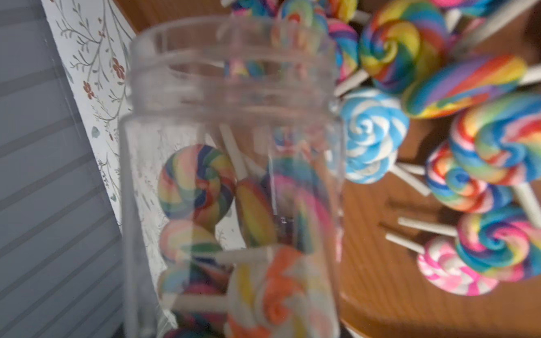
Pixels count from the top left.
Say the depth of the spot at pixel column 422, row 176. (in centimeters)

11.7

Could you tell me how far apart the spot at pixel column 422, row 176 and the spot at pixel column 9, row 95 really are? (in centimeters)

33.7

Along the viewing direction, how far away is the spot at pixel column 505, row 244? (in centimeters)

11.1

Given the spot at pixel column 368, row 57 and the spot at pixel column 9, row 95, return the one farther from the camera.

spot at pixel column 9, row 95

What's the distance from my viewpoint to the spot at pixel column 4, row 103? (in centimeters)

22.6

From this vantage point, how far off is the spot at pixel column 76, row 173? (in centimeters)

32.4

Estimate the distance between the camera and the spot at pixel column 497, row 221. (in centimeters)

11.0

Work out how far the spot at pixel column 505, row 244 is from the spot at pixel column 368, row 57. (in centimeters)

7.9

